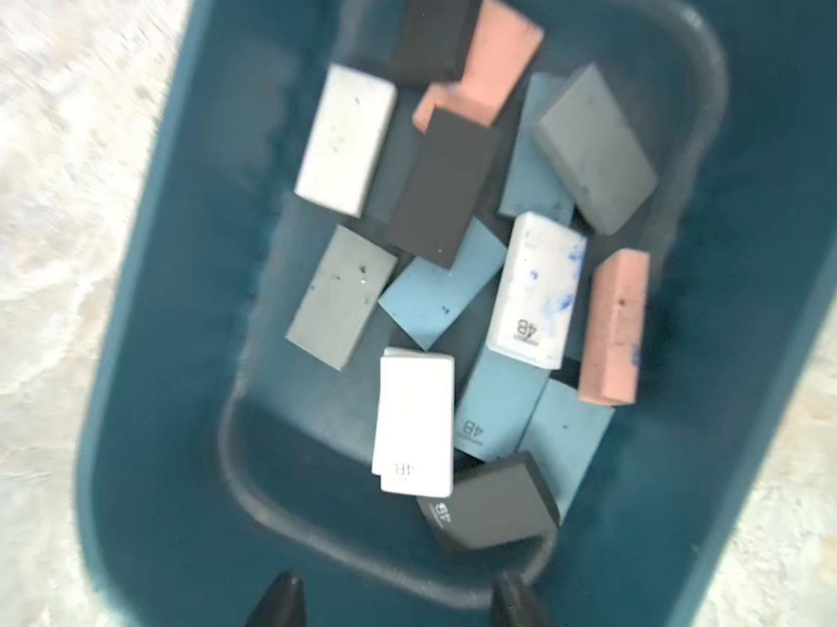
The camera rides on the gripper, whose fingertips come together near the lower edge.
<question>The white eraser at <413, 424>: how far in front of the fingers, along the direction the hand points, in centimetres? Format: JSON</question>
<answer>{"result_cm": 7.0}</answer>
